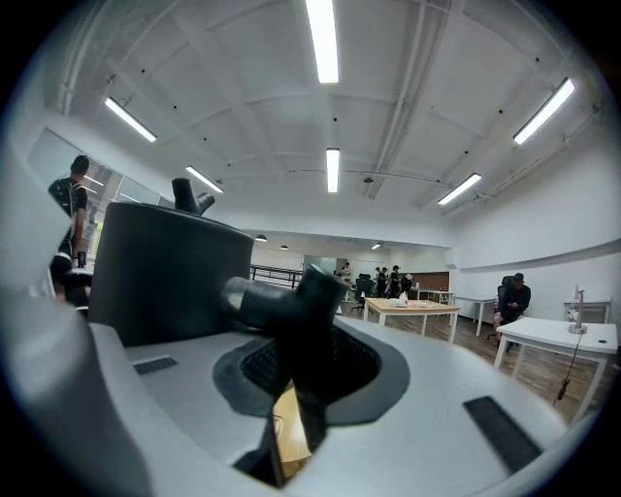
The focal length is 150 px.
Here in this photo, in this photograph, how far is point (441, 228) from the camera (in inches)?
153.05

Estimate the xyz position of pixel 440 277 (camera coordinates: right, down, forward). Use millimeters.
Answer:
(4630, 1145, 4276)

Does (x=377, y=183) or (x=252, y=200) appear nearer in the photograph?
(x=377, y=183)

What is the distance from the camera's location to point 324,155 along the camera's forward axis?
10.788 feet

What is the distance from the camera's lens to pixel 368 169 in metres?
3.418

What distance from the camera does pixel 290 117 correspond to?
2.374 metres

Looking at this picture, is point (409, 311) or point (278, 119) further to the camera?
point (278, 119)

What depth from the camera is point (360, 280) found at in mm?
4163

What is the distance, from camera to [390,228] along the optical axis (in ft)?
13.732

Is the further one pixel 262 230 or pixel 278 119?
pixel 262 230

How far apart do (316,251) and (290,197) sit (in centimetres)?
238.1

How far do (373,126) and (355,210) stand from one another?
8.279 feet

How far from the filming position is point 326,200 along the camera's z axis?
466.8cm

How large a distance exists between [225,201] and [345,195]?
468.1cm

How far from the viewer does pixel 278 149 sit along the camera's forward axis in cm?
326.1

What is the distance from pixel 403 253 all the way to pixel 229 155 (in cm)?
698.4

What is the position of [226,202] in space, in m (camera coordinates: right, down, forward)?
(-3.467, -1.748, 5.307)

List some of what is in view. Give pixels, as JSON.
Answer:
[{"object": "black handle", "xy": [291, 300]}]
